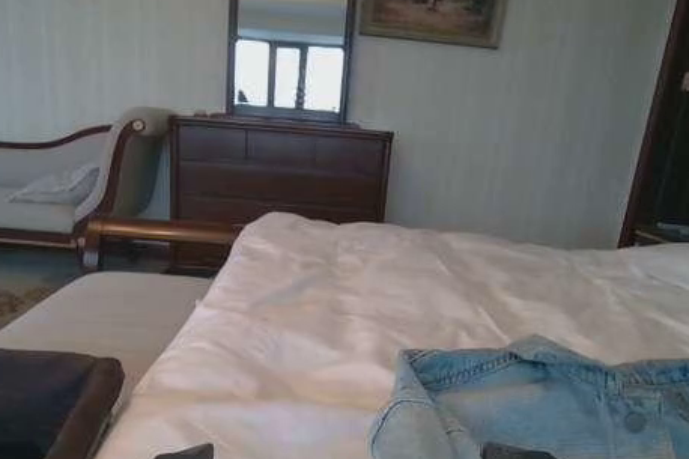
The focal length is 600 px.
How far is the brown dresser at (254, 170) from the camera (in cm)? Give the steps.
True span ≈ 114.2 cm
Opposite edges: (172, 170), (387, 170)
Apparent span = 387 − 172 = 215 px
Distance = focal length × true span ÷ apparent span = 600 × 114.2 ÷ 215 = 318.7 cm
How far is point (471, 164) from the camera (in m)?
3.66
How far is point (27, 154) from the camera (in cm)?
345.8
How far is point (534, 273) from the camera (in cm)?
133.0
